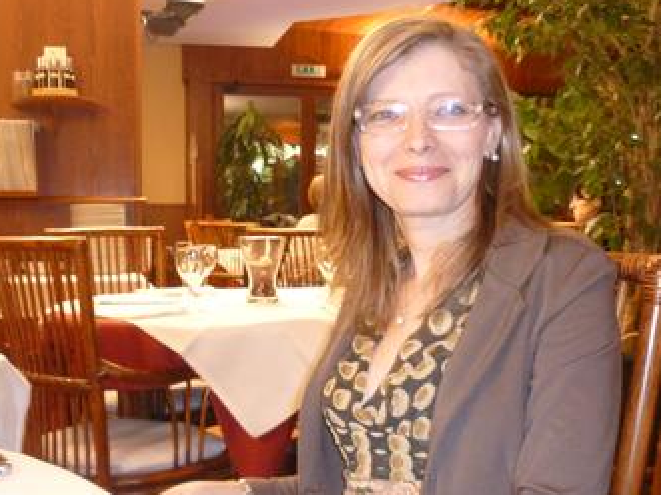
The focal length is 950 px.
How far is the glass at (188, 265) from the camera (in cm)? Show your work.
Endpoints: (186, 241), (194, 294)
Real span: about 17.0 cm
Span in pixels = sqrt((194 - 186)^2 + (294 - 241)^2) = 54 px
Depth = focal length * real span / span in pixels = 950 * 17.0 / 54 = 299.1 cm
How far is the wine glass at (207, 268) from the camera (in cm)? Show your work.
Endpoints: (205, 243), (204, 287)
Real span: about 14.4 cm
Span in pixels = sqrt((205 - 204)^2 + (287 - 243)^2) = 44 px
Depth = focal length * real span / span in pixels = 950 * 14.4 / 44 = 310.9 cm
